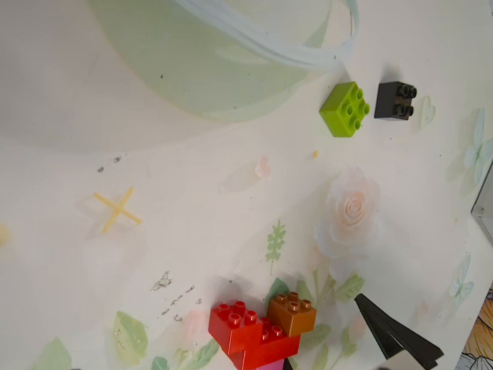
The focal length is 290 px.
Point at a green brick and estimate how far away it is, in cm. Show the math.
Position in the image: (344, 110)
Endpoints: (327, 98), (362, 120)
Span in the image = √((362 − 327)² + (120 − 98)²) = 41 px
True span ≈ 3.6 cm
Distance from the camera = focal length × true span / span in the image = 290 × 3.6 / 41 = 25.5 cm
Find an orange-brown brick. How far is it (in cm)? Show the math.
Position in the image: (292, 313)
Endpoints: (274, 297), (312, 329)
Span in the image = √((312 − 274)² + (329 − 297)²) = 50 px
True span ≈ 4.4 cm
Distance from the camera = focal length × true span / span in the image = 290 × 4.4 / 50 = 25.5 cm
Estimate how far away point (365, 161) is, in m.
0.315
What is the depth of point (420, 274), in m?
0.447
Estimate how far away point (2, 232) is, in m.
0.157
